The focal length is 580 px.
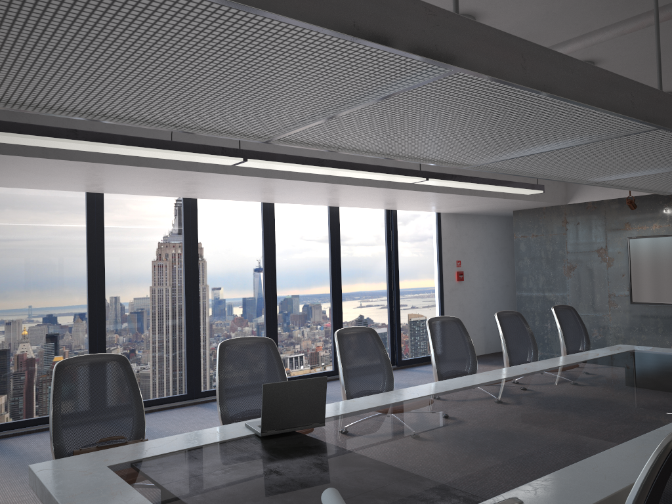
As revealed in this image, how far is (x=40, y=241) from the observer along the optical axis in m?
6.28

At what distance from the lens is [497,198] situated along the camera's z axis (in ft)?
26.6

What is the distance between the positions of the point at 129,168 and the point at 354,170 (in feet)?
6.46

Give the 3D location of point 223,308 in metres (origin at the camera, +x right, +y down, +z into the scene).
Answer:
(-1.46, 0.73, 7.58)

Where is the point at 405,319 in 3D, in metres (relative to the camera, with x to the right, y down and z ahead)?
(1.13, 1.10, 9.50)

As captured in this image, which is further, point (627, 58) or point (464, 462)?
point (627, 58)

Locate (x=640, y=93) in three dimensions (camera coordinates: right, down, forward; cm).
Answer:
(151, -79, 290)

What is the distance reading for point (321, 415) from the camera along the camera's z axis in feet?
10.3

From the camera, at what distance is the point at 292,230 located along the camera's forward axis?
27.2 ft

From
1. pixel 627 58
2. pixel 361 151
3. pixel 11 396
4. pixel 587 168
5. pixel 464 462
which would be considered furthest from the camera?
pixel 11 396

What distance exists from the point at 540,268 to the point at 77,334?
6.95 m

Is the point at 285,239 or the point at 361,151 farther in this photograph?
the point at 285,239

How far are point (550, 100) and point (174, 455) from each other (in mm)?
2360

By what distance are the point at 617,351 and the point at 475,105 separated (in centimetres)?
392

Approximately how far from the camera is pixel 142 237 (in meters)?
6.97

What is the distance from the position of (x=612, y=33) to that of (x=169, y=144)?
3107mm

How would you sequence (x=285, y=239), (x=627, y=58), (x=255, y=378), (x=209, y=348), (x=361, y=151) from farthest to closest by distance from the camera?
1. (x=285, y=239)
2. (x=209, y=348)
3. (x=627, y=58)
4. (x=255, y=378)
5. (x=361, y=151)

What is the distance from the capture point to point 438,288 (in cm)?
1001

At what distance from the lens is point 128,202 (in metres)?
6.89

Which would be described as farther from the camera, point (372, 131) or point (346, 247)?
point (346, 247)

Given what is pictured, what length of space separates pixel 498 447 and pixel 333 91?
1.77m

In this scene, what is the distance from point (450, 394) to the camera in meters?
3.90

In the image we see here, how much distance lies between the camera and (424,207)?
29.3ft
